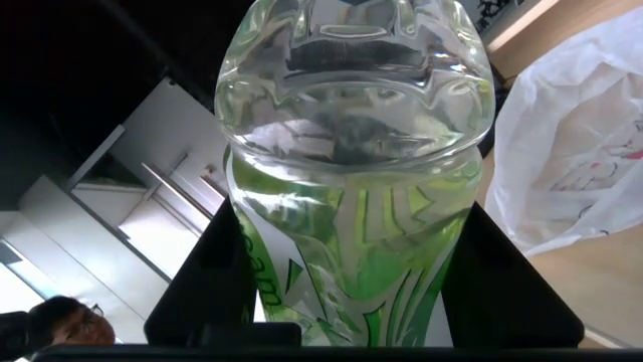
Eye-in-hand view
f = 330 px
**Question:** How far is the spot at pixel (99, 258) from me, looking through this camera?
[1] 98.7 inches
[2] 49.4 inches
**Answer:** [1]

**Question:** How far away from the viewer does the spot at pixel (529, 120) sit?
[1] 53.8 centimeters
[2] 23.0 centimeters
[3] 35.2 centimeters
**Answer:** [1]

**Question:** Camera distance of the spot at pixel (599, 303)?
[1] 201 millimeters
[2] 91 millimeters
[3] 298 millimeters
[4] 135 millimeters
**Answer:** [3]

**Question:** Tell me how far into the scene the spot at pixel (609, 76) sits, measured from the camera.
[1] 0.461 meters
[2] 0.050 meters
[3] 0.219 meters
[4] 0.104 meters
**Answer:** [1]

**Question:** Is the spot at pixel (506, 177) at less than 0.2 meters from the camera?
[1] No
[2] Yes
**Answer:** [1]

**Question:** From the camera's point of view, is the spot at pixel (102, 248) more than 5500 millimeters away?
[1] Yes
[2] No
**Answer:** [2]

